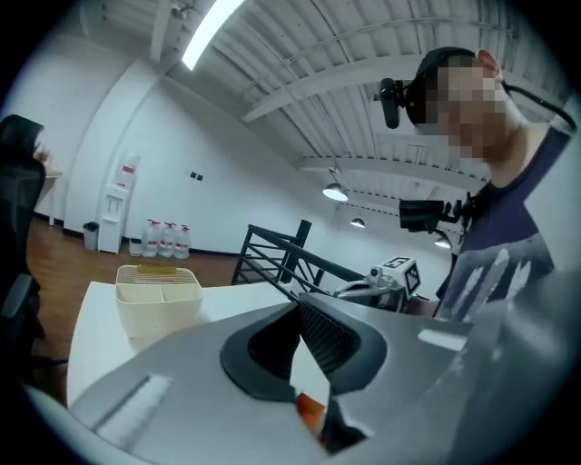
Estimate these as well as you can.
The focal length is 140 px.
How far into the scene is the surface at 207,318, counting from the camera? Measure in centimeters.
37.1
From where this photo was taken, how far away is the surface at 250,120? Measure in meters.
2.032
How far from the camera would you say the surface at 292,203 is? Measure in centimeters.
349.4
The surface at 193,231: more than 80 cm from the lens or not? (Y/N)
Y
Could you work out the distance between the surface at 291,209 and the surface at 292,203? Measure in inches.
5.7
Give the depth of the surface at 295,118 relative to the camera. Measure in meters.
2.183
